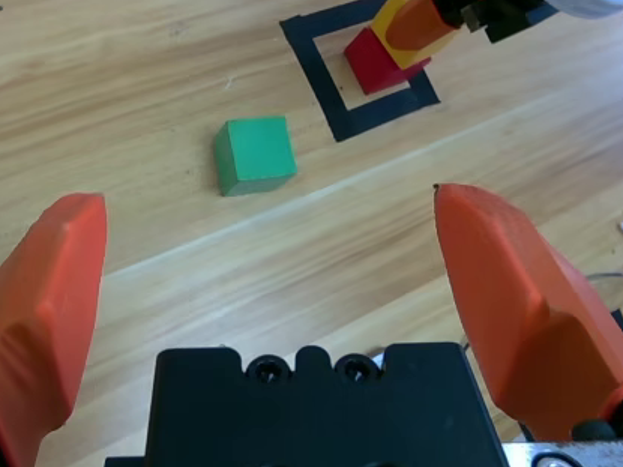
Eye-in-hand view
<question>How much jaw opening does the teal-green cube require?</question>
<answer>I'd say 5.0 centimetres.</answer>
<question>I want to know how far the teal-green cube is from the camera.</question>
<answer>I'd estimate 37.1 centimetres.</answer>
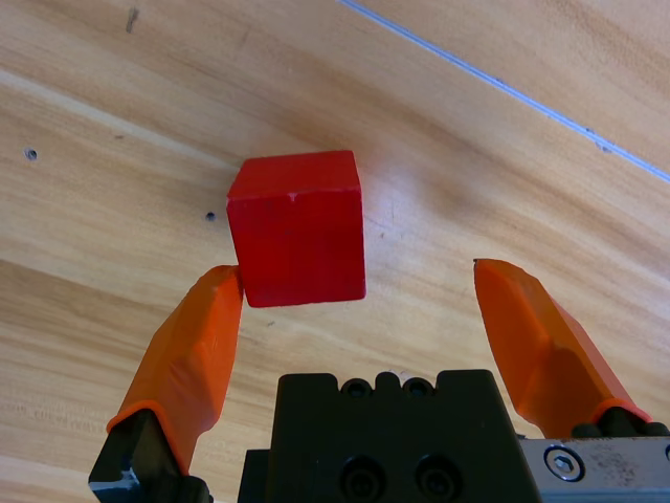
<question>How much jaw opening does the red cube require?</question>
<answer>I'd say 3.9 centimetres.</answer>
<question>I want to know how far the red cube is from the camera.</question>
<answer>I'd estimate 12.0 centimetres.</answer>
